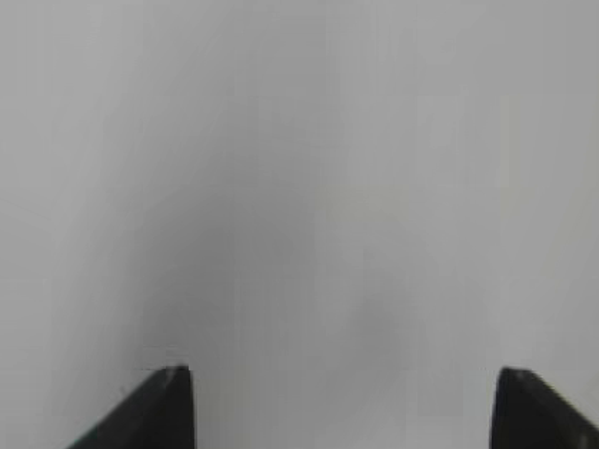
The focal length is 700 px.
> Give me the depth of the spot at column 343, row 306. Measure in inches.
Around 7.6 in.
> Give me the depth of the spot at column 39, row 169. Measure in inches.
Around 7.7 in.
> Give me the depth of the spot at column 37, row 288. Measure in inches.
Around 7.5 in.
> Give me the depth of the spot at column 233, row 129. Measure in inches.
Around 7.8 in.
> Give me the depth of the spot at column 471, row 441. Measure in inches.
Around 7.4 in.
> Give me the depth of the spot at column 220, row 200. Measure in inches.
Around 7.7 in.
